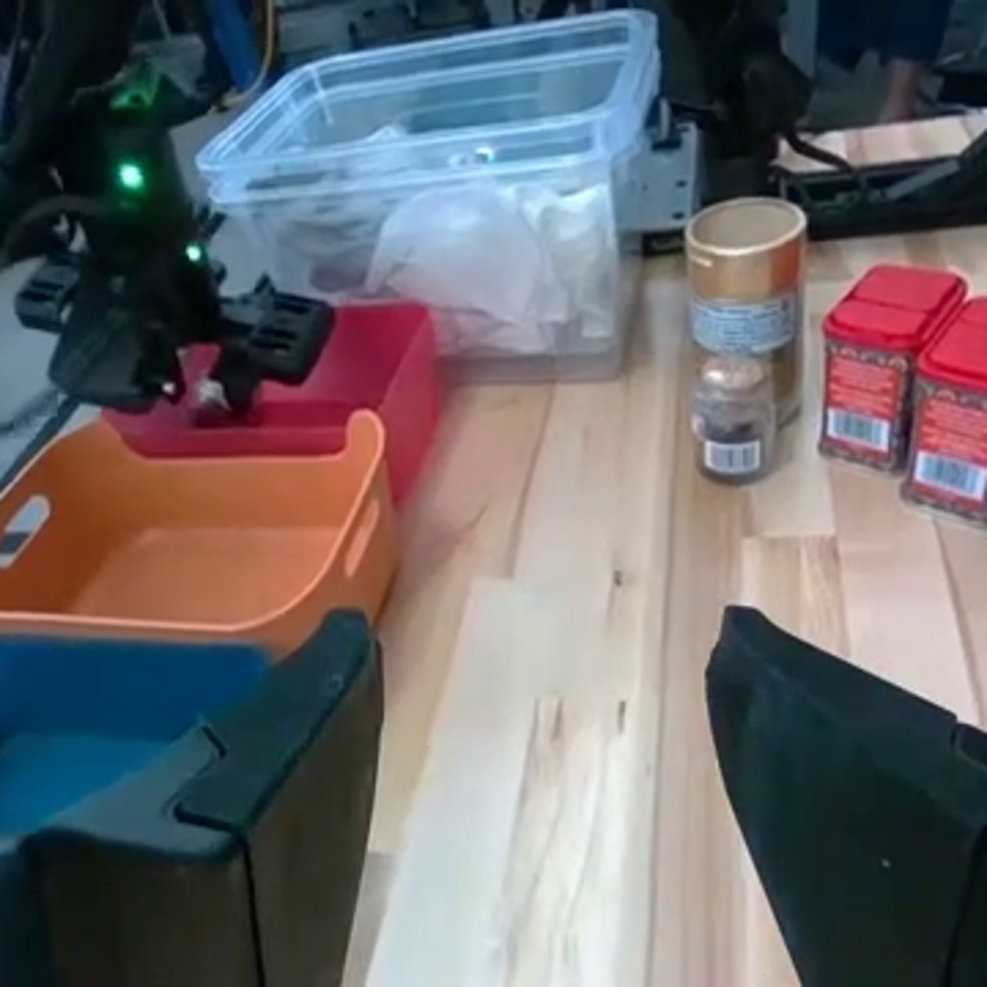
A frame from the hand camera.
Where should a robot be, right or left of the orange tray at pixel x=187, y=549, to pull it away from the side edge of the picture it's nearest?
right
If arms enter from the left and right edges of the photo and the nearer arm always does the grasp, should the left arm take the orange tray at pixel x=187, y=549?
yes
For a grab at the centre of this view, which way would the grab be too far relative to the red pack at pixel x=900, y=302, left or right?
left
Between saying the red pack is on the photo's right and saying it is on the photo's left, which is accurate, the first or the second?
the first
